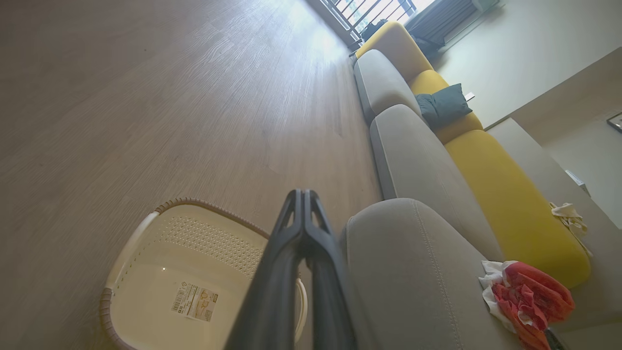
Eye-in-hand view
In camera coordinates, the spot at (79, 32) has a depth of 0.58 metres.
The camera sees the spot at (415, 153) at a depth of 1.27 metres.
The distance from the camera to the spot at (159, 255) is 0.44 metres.
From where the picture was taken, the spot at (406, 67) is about 2.49 metres away.
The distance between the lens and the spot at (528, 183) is 1.29 metres.
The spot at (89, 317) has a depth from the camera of 0.34 metres.
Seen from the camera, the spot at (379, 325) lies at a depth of 0.50 metres.
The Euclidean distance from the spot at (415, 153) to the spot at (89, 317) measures 1.33 metres.
